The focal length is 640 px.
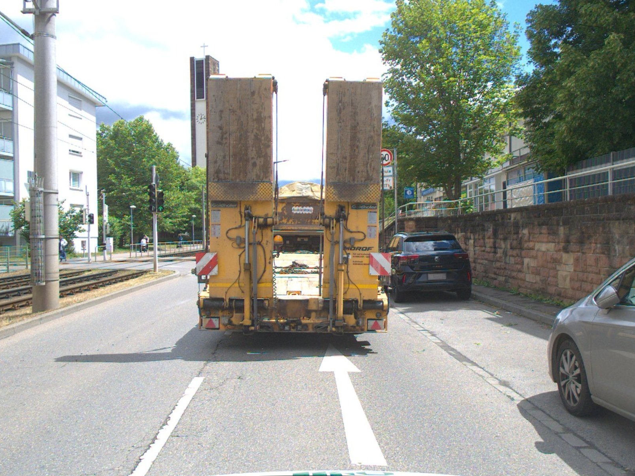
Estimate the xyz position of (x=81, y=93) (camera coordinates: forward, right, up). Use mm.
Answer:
(51582, -19085, 11114)

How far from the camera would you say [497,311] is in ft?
40.8

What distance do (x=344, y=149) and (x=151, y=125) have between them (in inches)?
2387

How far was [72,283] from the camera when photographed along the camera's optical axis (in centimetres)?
2268

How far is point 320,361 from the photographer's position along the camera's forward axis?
7.97 metres

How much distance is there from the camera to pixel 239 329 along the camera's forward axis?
8.58 metres

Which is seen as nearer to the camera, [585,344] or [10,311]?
[585,344]

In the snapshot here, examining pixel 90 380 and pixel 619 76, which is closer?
pixel 90 380

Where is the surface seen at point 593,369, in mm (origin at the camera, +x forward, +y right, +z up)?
(5237, 2245, -1016)

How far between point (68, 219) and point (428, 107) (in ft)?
91.3

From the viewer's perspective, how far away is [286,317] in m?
8.52

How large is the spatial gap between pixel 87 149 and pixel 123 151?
10890mm

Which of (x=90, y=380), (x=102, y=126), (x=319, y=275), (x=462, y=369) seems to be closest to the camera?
(x=90, y=380)

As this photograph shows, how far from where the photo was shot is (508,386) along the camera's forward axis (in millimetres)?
6529

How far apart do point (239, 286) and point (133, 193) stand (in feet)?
187

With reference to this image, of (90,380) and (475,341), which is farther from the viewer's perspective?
(475,341)

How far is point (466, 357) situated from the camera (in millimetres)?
8281

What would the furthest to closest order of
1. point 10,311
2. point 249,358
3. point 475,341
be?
point 10,311, point 475,341, point 249,358

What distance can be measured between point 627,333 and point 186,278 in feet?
63.6

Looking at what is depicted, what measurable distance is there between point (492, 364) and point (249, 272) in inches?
125

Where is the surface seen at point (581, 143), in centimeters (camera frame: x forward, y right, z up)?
(1670, 684, 234)

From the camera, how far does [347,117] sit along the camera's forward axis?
8.31 meters

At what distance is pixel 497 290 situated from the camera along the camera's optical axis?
49.4ft
